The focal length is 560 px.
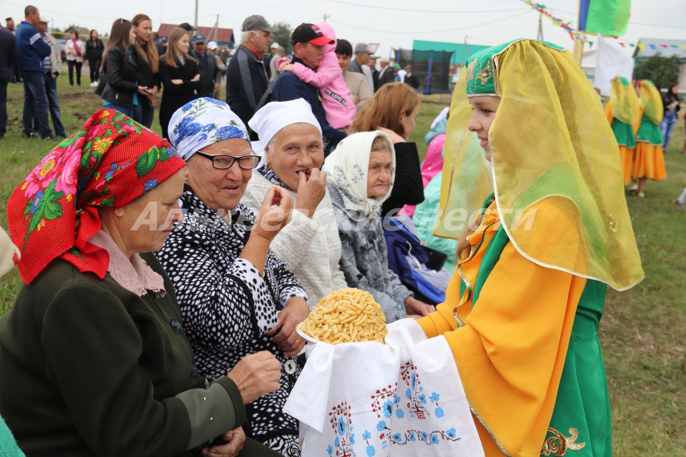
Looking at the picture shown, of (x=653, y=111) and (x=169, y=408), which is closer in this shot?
(x=169, y=408)

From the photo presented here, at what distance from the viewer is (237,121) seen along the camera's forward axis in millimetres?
2438

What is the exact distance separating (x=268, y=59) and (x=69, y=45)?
32.0 feet

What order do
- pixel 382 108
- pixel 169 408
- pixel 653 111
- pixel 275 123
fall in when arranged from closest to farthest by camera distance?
pixel 169 408 → pixel 275 123 → pixel 382 108 → pixel 653 111

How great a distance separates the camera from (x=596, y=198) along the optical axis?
178 cm

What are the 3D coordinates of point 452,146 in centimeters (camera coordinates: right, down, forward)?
(50, -38, 256)

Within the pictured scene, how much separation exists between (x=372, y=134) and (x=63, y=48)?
2907 cm

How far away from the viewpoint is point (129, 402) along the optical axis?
1419 mm

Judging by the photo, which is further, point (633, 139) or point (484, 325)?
point (633, 139)

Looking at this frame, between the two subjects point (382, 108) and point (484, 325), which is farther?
point (382, 108)

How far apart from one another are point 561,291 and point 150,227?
125 cm

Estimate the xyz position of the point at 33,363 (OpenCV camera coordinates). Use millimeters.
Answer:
(-782, 341, 1408)

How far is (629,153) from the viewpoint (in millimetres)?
10398

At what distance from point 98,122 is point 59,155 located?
0.45 feet

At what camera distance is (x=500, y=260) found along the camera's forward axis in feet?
5.72

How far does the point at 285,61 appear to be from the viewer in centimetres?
575

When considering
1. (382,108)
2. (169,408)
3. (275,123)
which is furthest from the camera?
(382,108)

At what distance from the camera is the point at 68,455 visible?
148cm

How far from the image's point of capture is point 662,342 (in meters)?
4.87

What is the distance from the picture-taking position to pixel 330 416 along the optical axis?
1.82 meters

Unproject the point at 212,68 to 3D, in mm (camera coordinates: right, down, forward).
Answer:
(-2441, -2995, 10430)

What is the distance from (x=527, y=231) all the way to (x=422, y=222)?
3181 millimetres

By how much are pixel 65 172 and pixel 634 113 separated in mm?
10385
